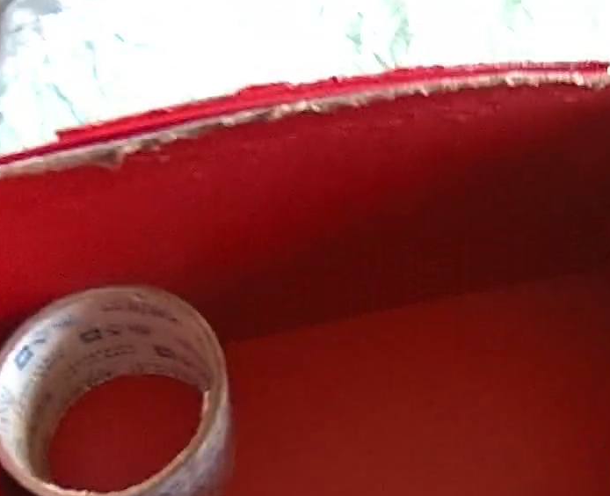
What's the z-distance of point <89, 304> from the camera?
Roughly 22.6 cm from the viewpoint.

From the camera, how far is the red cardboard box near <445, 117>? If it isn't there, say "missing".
I'd estimate 20.4 cm.

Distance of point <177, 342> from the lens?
Depth: 23.9 cm.

